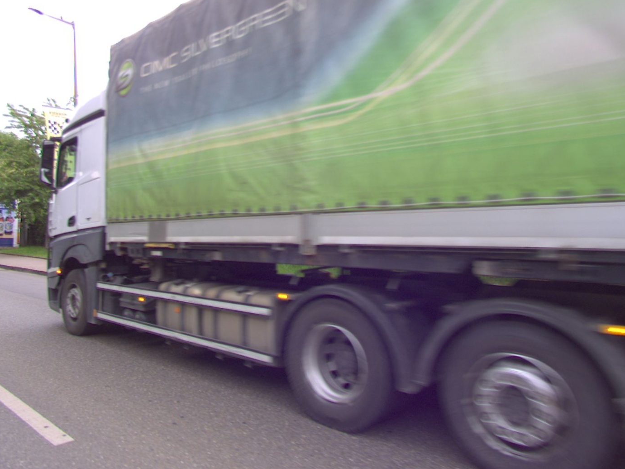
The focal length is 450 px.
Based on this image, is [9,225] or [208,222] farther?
[9,225]

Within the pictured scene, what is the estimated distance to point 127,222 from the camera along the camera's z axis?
223 inches

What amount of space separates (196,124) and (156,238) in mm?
1404

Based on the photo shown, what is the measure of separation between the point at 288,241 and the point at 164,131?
83.7 inches

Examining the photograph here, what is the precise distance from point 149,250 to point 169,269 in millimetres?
1071

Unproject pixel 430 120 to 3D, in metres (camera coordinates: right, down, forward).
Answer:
(0.78, -0.73, 2.96)

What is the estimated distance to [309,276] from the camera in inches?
218

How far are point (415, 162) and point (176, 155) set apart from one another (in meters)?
2.78

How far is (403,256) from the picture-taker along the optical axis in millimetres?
3070

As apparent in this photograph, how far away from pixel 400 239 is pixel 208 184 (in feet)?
7.05

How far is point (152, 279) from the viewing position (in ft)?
18.2

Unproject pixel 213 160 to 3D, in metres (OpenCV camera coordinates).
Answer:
(-0.96, -0.70, 4.36)

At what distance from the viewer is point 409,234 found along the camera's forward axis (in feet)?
10.0

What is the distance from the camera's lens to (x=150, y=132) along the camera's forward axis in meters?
5.10

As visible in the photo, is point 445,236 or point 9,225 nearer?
point 445,236

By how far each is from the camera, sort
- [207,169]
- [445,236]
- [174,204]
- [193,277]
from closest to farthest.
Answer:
[445,236] → [207,169] → [174,204] → [193,277]

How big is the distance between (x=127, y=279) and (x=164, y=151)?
175cm

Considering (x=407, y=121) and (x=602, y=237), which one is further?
(x=407, y=121)

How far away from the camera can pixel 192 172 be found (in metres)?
4.59

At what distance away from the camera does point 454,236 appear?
277 centimetres

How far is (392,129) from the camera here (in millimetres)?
3130

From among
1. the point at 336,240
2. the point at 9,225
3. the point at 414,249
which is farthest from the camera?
the point at 9,225

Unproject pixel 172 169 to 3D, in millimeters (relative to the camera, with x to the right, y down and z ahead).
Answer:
(-1504, -678, 4827)
